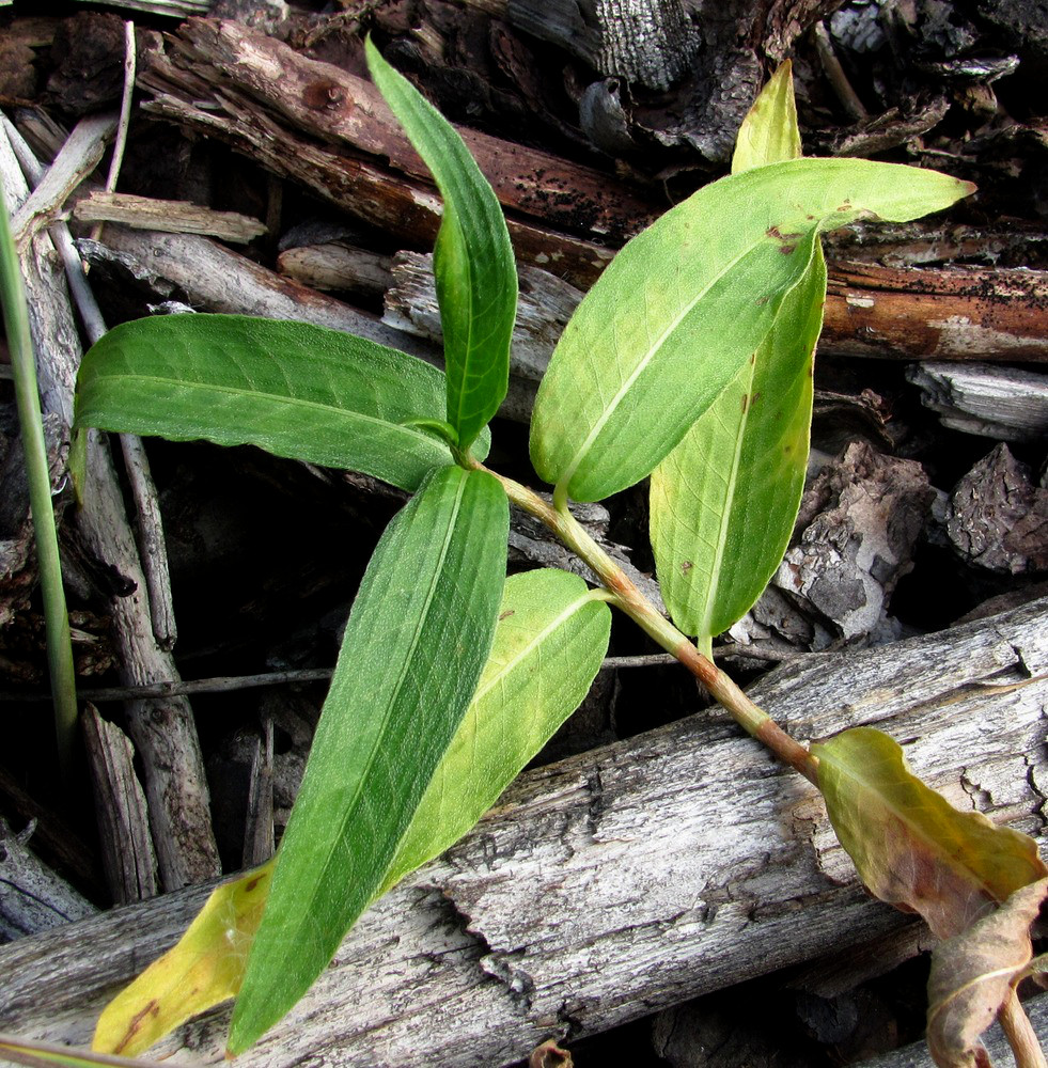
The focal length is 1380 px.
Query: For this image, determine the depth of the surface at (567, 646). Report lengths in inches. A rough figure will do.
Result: 8
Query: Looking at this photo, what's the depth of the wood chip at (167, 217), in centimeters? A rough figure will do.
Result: 26
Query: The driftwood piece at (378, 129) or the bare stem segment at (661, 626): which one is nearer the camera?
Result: bare stem segment
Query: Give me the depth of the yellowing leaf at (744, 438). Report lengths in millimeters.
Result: 218
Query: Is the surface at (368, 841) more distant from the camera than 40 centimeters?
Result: No
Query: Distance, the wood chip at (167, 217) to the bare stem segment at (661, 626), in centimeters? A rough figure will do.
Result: 12
